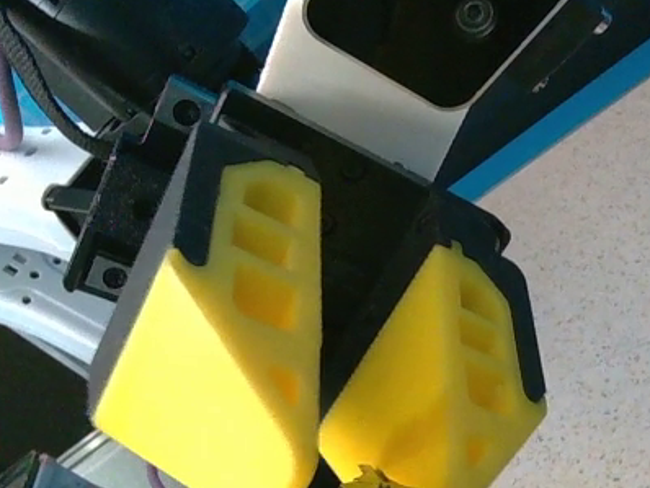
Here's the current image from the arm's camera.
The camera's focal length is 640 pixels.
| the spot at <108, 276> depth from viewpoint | 0.164 m |
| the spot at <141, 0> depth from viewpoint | 0.201 m |
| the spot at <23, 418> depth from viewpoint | 2.099 m |
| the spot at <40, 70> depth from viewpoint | 0.231 m |
